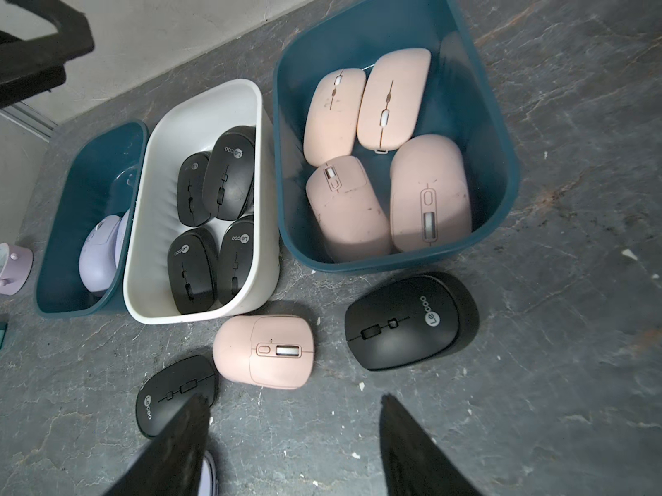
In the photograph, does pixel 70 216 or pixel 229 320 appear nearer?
pixel 229 320

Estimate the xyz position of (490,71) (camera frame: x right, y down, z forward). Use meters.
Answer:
(0.147, -0.155, 0.284)

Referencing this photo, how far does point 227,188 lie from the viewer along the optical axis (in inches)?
10.96

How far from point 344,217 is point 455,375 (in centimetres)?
14.1

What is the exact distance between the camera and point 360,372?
24.0 cm

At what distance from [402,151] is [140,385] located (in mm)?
368

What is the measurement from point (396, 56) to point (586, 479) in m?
0.337

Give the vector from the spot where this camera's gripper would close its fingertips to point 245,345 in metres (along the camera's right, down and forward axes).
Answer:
(-0.064, 0.029, 0.141)

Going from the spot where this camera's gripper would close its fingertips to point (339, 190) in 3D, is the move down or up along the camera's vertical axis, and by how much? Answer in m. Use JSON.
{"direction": "up", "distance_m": 0.098}

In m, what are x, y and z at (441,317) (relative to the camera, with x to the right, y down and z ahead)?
(0.075, 0.046, 0.207)

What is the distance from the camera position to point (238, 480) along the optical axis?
24.1 centimetres

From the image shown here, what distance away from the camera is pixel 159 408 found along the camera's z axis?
9.88 inches

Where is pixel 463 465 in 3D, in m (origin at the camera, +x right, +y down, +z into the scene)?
(0.089, 0.140, 0.206)

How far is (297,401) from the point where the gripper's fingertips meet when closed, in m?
0.172

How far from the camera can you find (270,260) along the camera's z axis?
0.250 metres

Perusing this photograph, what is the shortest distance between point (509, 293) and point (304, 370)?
16.8 cm

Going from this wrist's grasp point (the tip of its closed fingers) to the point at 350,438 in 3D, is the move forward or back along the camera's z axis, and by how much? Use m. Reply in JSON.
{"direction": "forward", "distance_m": 0.133}

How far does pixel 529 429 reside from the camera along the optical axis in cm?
20.3

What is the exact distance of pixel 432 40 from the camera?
0.919ft

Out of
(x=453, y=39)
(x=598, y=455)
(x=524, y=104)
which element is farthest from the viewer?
(x=524, y=104)

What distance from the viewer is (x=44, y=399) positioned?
1.112 feet

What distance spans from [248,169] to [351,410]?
22.7 cm

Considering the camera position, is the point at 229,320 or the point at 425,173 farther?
the point at 229,320

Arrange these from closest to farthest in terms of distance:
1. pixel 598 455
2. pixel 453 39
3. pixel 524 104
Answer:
pixel 598 455 < pixel 453 39 < pixel 524 104

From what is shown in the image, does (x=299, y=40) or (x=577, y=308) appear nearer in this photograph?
(x=577, y=308)

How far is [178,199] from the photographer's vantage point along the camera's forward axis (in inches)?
12.85

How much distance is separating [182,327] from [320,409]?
182 mm
